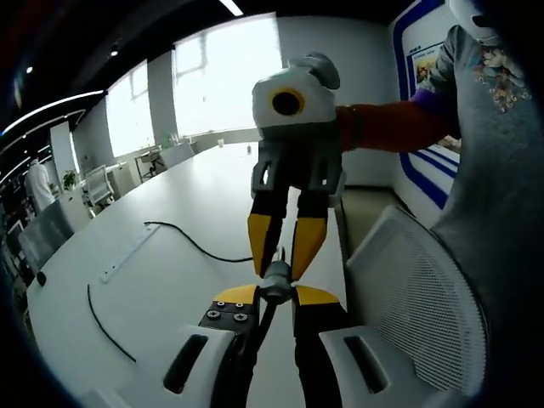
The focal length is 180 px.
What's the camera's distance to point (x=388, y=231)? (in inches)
about 10.4 inches

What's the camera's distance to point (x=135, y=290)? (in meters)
about 0.292 meters

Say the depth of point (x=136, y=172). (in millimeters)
about 3127 millimeters

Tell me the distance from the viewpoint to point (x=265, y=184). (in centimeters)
about 15.6 centimeters

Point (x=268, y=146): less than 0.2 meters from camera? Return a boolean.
true

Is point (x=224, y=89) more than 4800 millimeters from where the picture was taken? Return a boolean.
false

